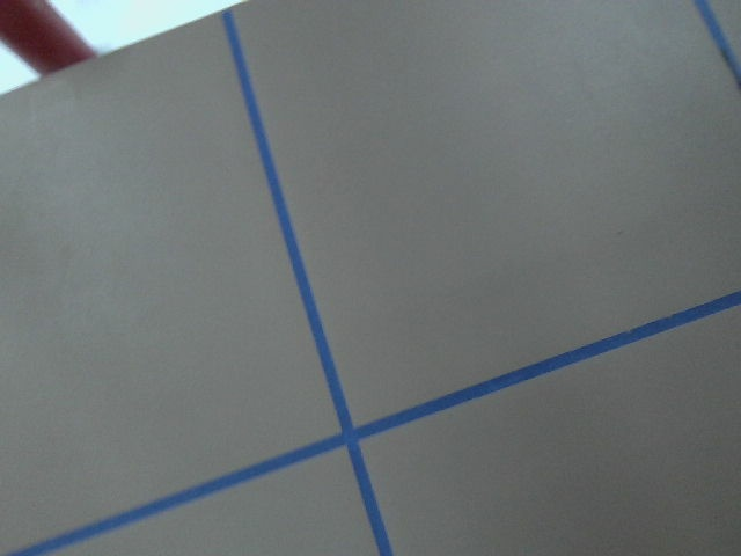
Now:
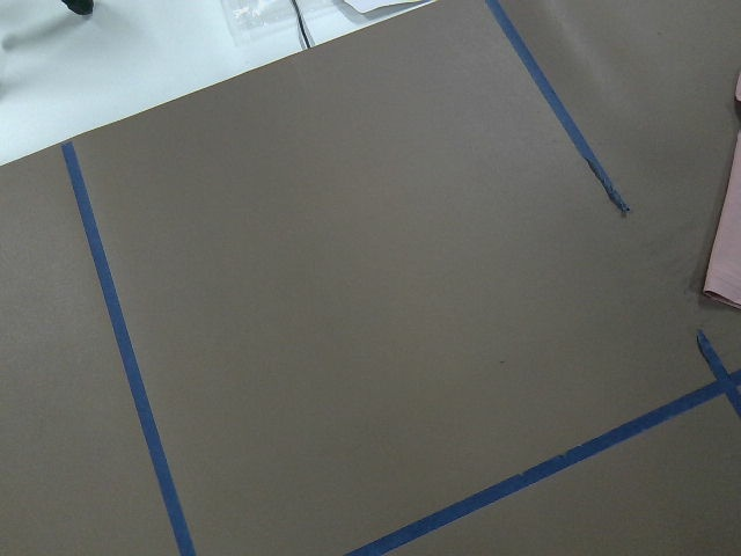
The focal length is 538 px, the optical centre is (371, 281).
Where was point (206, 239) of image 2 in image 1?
[347, 106]
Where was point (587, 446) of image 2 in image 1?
[693, 313]
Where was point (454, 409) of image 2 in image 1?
[570, 272]
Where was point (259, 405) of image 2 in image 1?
[392, 256]
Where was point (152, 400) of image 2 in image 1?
[297, 245]
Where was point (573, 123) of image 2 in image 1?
[710, 11]
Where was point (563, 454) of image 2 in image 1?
[669, 318]
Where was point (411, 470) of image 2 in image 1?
[527, 321]
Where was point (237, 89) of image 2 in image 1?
out of view
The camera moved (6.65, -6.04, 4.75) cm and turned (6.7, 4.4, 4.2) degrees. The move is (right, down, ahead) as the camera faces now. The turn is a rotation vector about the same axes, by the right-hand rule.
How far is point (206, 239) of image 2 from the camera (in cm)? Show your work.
Same point in image 1: (347, 106)
Lens distortion: small
Corrected for the turn = (347, 106) rotated by (-6.7, -4.4, -4.2) degrees = (296, 176)
Shift in x = 296 - 206 = 90 px
Pixels from centre = 296 - 371 = -75 px
Depth = (focal length * move right - pixels from centre * move ahead) / shift = (538 * 6.65 - (-75) * 4.75) / 90 = (3577.7 - (-356.25)) / 90 = 3933.95 / 90 = 43.7 cm
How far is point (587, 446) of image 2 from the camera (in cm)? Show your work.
Same point in image 1: (693, 313)
Lens distortion: small
Corrected for the turn = (693, 313) rotated by (-6.7, -4.4, -4.2) degrees = (646, 353)
Shift in y = 353 - 446 = -93 px
Pixels from centre = 353 - 281 = 72 px
Depth = (focal length * move down - pixels from centre * move ahead) / shift = (538 * (-6.04) - 72 * 4.75) / (-93) = (-3249.52 - 342) / (-93) = -3591.52 / (-93) = 38.6 cm
